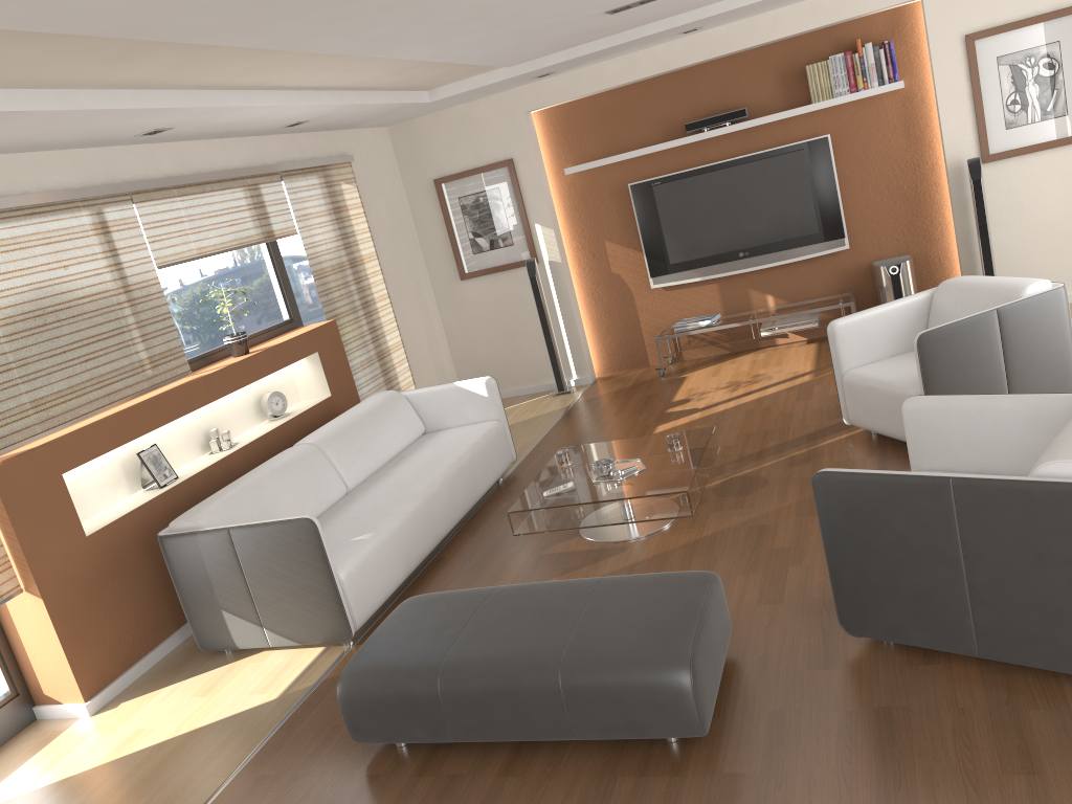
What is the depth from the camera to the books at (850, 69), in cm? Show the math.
Opposite edges: (847, 51), (854, 93)
True size parallel to the image plane ≈ 31.1 cm
Size in pixels = √((854 - 847)² + (93 - 51)²) = 43 px
Focal length ≈ 930 px
Distance from the camera = focal length · true size / size in pixels = 930 · 31.1 / 43 = 672.6 cm
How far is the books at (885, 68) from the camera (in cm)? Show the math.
Opposite edges: (882, 48), (887, 84)
True size parallel to the image plane ≈ 26.0 cm
Size in pixels = √((887 - 882)² + (84 - 48)²) = 36 px
Distance from the camera = focal length · true size / size in pixels = 930 · 26.0 / 36 = 671.7 cm
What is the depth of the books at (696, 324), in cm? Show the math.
Opposite edges: (673, 326), (720, 319)
True size parallel to the image plane ≈ 39.3 cm
Size in pixels = √((720 - 673)² + (326 - 319)²) = 48 px
Distance from the camera = focal length · true size / size in pixels = 930 · 39.3 / 48 = 761.4 cm
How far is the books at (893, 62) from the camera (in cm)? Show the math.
Opposite edges: (888, 41), (899, 81)
True size parallel to the image plane ≈ 30.0 cm
Size in pixels = √((899 - 888)² + (81 - 41)²) = 41 px
Distance from the camera = focal length · true size / size in pixels = 930 · 30.0 / 41 = 680.5 cm
